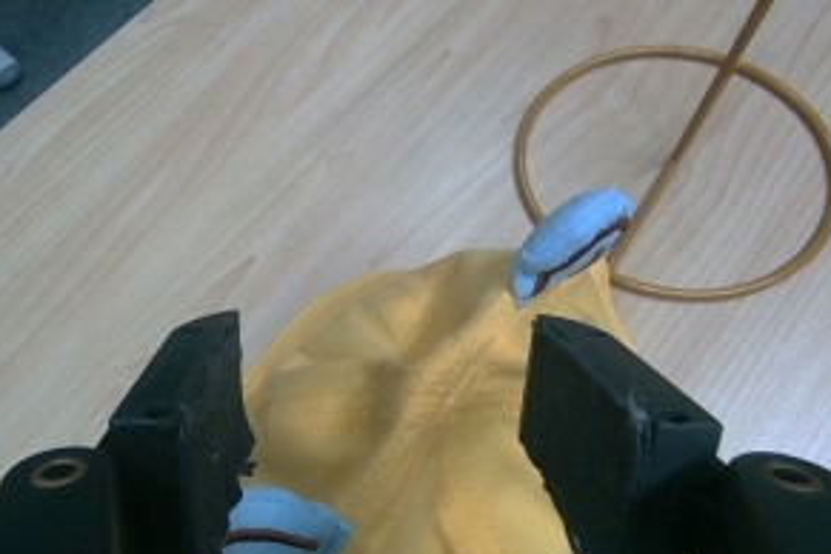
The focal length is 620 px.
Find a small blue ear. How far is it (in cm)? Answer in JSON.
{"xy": [569, 241], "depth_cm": 16.0}
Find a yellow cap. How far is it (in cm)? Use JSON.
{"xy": [389, 378], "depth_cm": 17.4}
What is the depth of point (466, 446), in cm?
17.9
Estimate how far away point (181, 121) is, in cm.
37.8
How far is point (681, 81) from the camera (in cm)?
34.5
